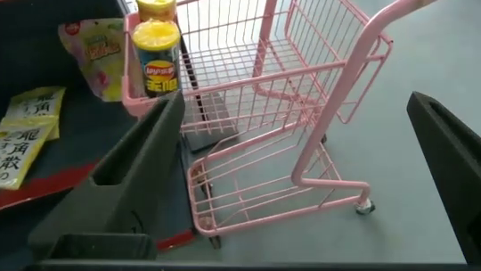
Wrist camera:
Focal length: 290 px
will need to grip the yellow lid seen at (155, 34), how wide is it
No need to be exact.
~7 cm
